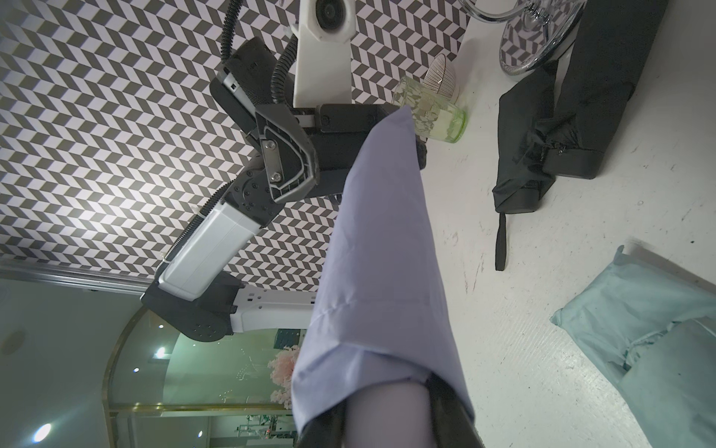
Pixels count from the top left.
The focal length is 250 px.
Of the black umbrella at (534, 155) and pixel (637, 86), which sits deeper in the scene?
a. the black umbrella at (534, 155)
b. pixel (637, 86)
a. the black umbrella at (534, 155)
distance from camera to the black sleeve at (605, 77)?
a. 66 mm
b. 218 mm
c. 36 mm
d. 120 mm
b. 218 mm
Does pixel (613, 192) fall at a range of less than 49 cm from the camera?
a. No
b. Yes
b. Yes
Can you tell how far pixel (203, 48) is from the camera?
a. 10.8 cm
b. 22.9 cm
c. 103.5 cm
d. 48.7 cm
d. 48.7 cm
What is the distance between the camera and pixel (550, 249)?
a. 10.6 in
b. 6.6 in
a. 10.6 in
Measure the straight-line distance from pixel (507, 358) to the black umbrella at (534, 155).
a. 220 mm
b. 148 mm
a. 220 mm
